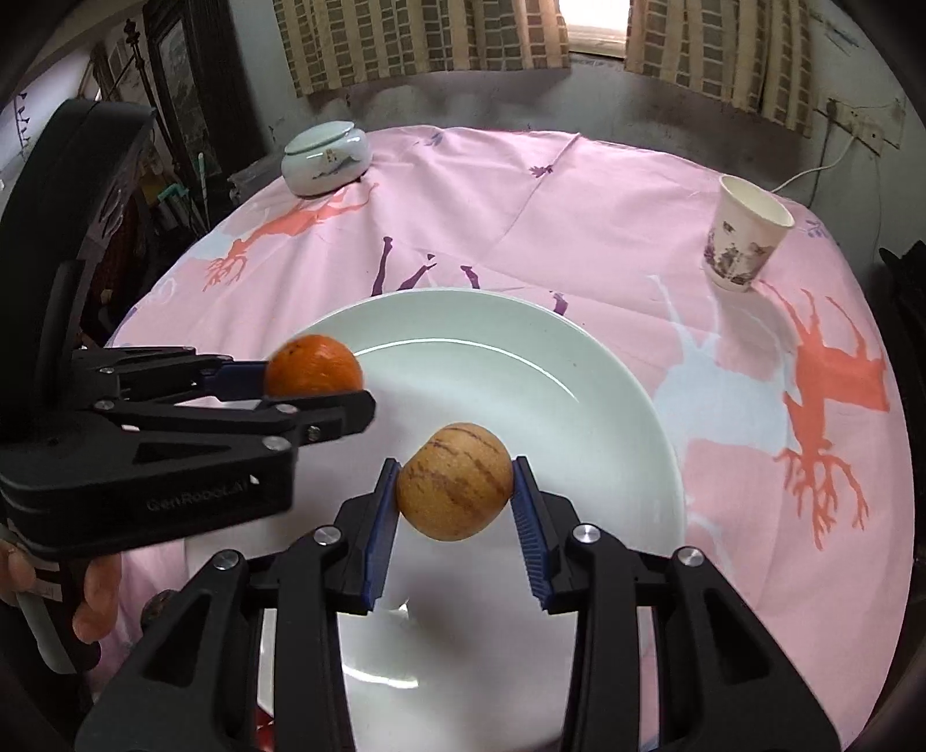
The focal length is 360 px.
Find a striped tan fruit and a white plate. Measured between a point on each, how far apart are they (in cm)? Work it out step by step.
Striped tan fruit: pixel (455, 486), depth ≈ 9.8 cm
White plate: pixel (458, 662), depth ≈ 12.2 cm
Offset in the image plane ≈ 9.7 cm
Depth offset = 12.2 - 9.8 = 2.4 cm
Total distance = sqrt(offset in the image plane^2 + depth offset^2) = sqrt(9.7^2 + 2.4^2) = 10.0 cm
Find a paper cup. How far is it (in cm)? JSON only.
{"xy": [734, 233], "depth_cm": 19.4}
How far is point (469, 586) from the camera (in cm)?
14.4
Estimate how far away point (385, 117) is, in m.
0.942
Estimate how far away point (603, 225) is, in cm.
29.3
